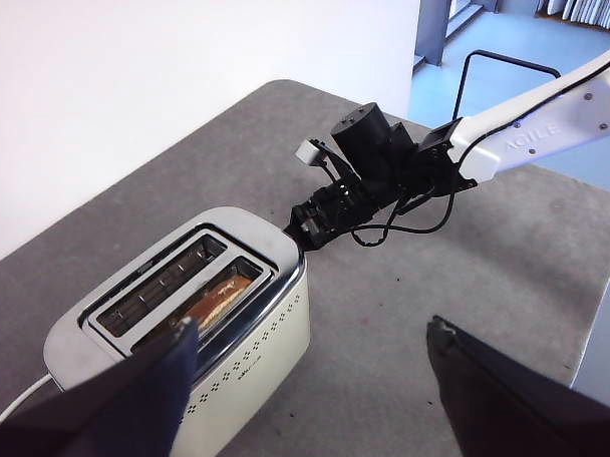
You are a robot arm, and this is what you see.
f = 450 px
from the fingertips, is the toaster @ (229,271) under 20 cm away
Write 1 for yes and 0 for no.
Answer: 0
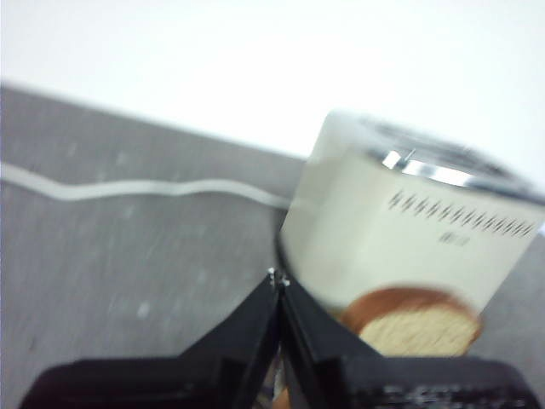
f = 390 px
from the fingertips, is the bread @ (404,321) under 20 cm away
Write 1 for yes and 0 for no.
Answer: 1
